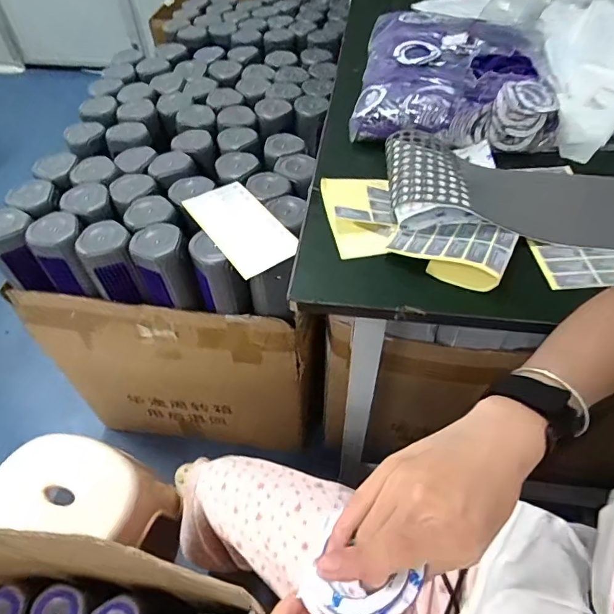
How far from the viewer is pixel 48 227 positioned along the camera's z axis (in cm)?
72.0

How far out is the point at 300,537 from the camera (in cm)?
52.6

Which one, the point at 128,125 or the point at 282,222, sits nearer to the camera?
the point at 282,222

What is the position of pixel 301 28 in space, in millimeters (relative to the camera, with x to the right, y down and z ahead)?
(-17, -787, 1305)

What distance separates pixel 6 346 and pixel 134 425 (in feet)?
1.955

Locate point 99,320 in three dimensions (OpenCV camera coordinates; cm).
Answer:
(-36.7, 2.5, 81.7)

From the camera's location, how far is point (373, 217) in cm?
53.8

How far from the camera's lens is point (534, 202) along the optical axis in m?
0.614

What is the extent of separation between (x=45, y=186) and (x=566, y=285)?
81.2cm

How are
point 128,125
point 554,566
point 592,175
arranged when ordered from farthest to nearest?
point 128,125 → point 592,175 → point 554,566

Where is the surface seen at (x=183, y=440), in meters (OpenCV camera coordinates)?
(-0.320, 0.346, 1.194)

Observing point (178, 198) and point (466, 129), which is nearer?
point (466, 129)

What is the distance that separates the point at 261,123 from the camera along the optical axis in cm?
97.4

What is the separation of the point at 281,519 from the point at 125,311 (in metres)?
0.445

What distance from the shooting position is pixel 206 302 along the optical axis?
0.747 meters

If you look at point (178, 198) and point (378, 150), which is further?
point (178, 198)

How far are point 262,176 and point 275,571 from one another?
1.967 feet

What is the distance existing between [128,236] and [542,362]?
0.617m

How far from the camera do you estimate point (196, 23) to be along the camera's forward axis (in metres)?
1.295

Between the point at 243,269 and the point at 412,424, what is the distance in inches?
20.32

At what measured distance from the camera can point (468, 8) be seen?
1165 millimetres

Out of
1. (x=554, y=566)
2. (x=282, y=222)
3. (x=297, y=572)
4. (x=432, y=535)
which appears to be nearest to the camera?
(x=432, y=535)

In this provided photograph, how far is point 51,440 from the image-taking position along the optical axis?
3.067 feet
